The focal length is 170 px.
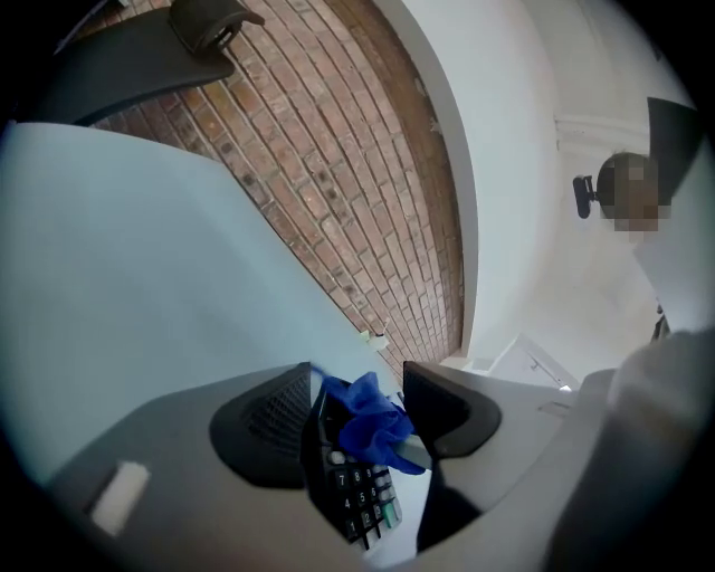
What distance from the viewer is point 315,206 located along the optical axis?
1.527 ft

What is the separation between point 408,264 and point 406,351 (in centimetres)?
70.0

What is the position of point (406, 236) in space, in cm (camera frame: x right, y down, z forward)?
(19.6, -19.1, 64.0)

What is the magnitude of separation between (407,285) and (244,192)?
2.374 feet

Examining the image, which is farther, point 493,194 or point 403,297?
point 403,297

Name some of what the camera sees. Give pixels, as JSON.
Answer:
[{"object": "calculator", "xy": [355, 496]}]

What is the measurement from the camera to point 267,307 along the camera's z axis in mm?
216

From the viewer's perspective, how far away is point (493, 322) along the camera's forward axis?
120.7 cm

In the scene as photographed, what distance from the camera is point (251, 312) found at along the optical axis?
0.178 meters

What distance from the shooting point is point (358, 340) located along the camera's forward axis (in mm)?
674

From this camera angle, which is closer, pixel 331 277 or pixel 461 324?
pixel 331 277

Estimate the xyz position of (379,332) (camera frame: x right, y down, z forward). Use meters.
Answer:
(0.121, 0.256, 0.876)

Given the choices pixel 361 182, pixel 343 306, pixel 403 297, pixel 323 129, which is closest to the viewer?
pixel 323 129

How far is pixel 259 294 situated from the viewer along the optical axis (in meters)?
0.214

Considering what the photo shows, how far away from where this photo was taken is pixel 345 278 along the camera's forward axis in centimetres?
63.1

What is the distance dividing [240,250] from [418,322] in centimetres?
98.3

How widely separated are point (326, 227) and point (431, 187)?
17.22 inches

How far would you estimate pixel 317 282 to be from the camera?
0.594m
